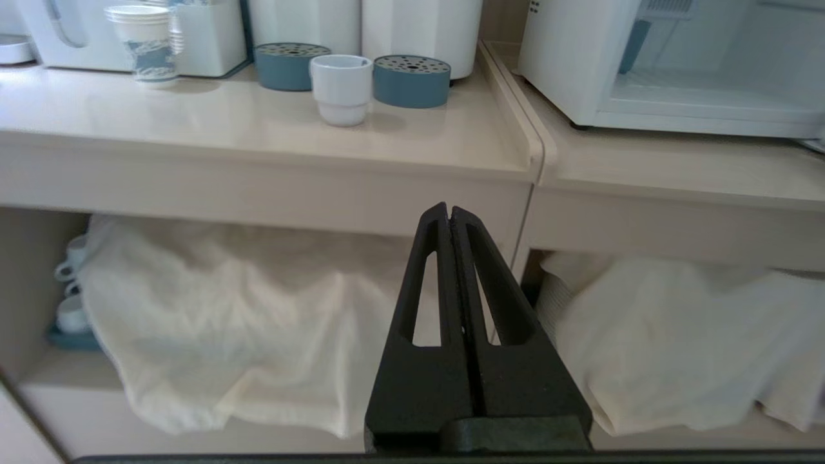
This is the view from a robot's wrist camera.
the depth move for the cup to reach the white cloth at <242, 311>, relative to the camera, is farther
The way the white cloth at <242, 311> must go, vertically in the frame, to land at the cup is up.
